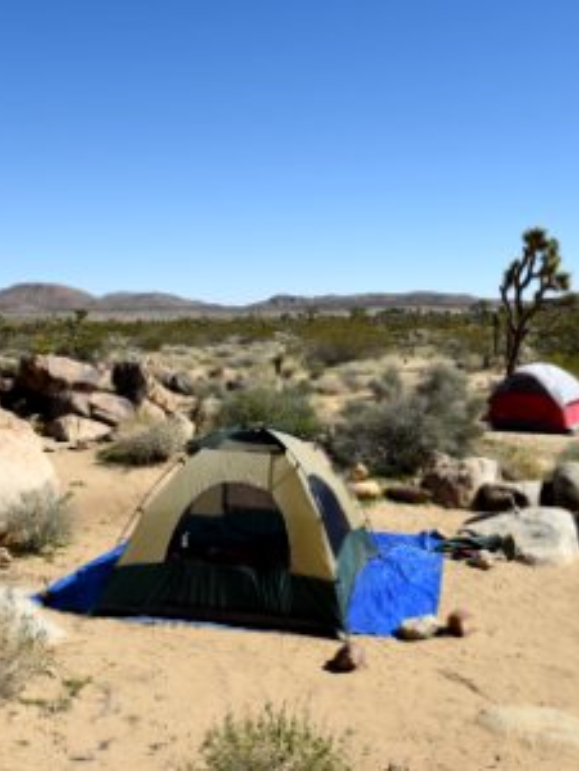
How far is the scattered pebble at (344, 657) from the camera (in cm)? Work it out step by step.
Endpoints: (324, 664), (364, 664)
Physical span ≈ 30.3 cm
Span in the image = 364 - 324 = 40 px
Focal length ≈ 860 px
Depth = focal length * physical span / span in the image = 860 * 30.3 / 40 = 651.5 cm
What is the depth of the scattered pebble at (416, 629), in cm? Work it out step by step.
Endpoints: (396, 632), (442, 625)
Physical span ≈ 40.5 cm
Span in the image = sqrt((442 - 396)^2 + (632 - 625)^2) = 47 px
Depth = focal length * physical span / span in the image = 860 * 40.5 / 47 = 741.1 cm
